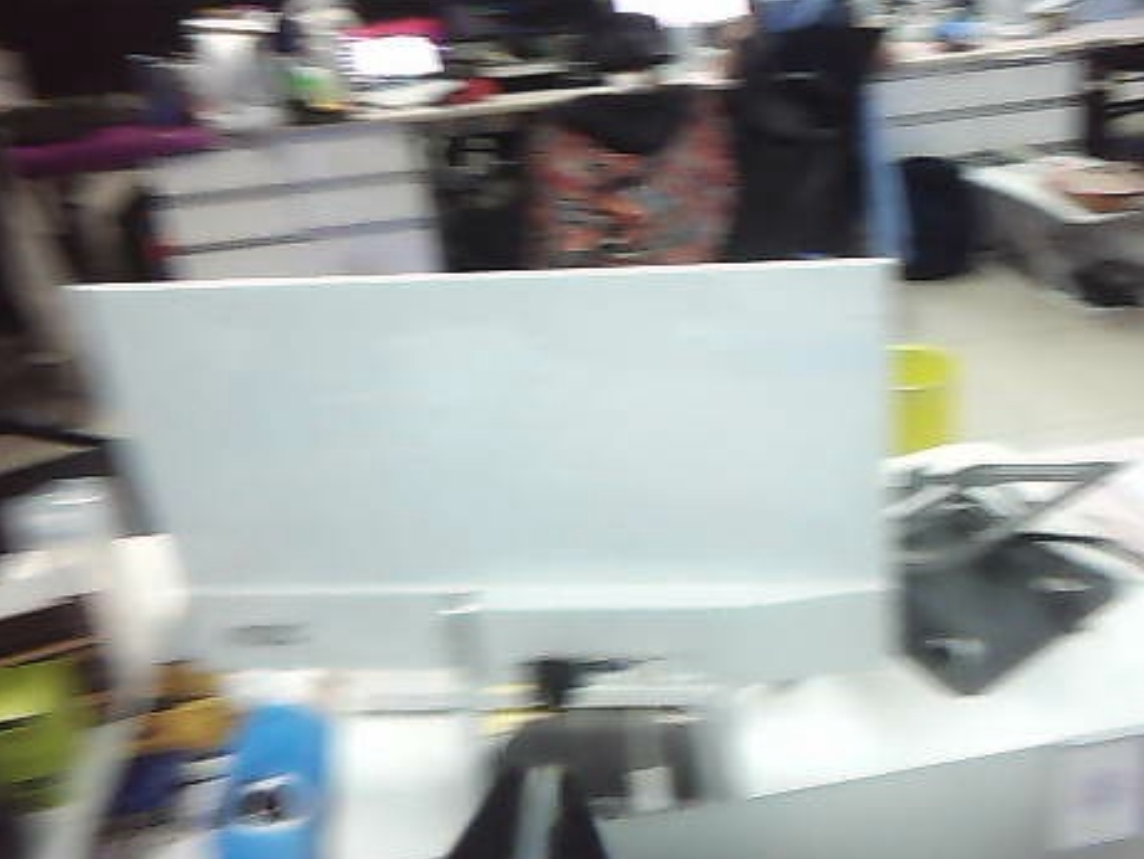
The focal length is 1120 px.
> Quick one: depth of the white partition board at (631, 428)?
Roughly 77.2 centimeters from the viewpoint.
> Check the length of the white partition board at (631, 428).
I'd say 53.7 centimeters.
